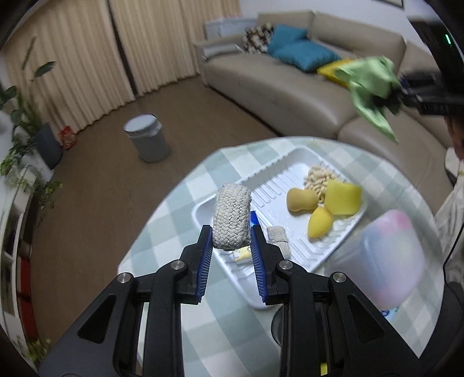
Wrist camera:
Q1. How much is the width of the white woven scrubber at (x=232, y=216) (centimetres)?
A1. 2.5 centimetres

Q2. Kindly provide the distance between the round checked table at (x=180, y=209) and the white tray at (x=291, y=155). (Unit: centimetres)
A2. 24.9 centimetres

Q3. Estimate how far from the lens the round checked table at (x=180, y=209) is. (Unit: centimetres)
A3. 33.4 centimetres

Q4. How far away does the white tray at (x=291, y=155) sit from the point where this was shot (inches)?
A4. 13.9 inches

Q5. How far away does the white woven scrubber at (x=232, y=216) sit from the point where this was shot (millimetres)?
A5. 114 millimetres

